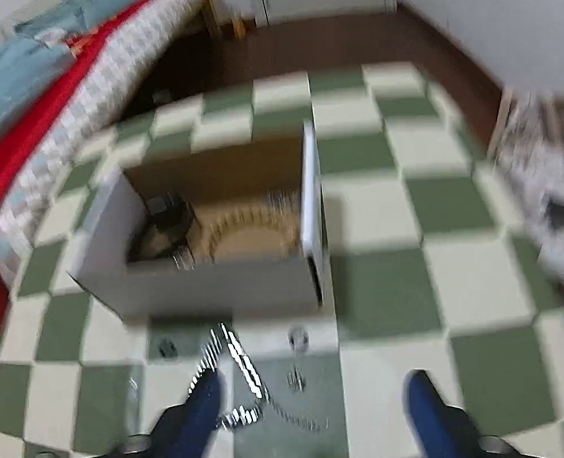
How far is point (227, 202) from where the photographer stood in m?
0.33

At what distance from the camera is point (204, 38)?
2104 mm

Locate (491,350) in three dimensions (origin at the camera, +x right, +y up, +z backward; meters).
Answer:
(0.144, -0.079, -0.196)

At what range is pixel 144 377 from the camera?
0.778 ft

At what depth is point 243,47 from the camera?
180.3 cm

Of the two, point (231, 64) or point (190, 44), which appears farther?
point (190, 44)

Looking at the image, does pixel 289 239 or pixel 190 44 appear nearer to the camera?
pixel 289 239

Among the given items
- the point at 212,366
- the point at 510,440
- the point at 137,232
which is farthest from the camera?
the point at 137,232

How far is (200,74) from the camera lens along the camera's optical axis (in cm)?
166.6

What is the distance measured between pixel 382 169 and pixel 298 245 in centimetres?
11.8

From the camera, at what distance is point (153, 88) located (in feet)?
5.59

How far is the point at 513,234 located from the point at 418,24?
2018 millimetres

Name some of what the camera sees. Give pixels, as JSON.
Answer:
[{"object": "chain", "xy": [245, 371]}]

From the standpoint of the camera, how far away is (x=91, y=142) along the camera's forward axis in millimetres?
511

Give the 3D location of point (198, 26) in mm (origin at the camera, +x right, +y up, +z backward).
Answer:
(-589, 1407, -2038)

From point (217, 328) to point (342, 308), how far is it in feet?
0.31

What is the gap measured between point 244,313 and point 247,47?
1919mm

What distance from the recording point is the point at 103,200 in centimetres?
27.1
